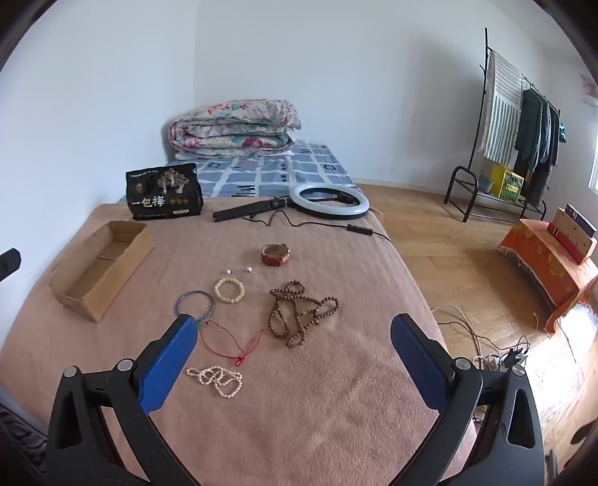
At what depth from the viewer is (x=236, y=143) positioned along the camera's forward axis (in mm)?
1142

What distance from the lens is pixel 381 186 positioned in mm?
1808

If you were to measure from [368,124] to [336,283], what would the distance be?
1558 millimetres

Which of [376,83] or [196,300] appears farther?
[376,83]

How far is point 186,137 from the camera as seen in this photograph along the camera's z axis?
3.530 feet

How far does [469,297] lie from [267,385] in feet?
3.323

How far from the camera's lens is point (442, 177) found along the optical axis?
1.742m

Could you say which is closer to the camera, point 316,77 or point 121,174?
point 121,174

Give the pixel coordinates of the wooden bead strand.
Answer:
[299,312]

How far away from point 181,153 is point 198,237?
0.894m

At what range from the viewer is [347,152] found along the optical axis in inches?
64.98

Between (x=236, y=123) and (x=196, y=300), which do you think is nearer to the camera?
(x=196, y=300)

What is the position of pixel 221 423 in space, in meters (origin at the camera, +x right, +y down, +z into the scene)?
(-0.090, 0.218, 0.216)

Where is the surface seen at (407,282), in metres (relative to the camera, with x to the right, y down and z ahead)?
(0.243, 0.071, 0.447)

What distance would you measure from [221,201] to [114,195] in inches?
20.75

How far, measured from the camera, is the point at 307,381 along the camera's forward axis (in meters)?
0.275

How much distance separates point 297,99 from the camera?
1397 millimetres

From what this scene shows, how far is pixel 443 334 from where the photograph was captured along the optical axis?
2.247 ft
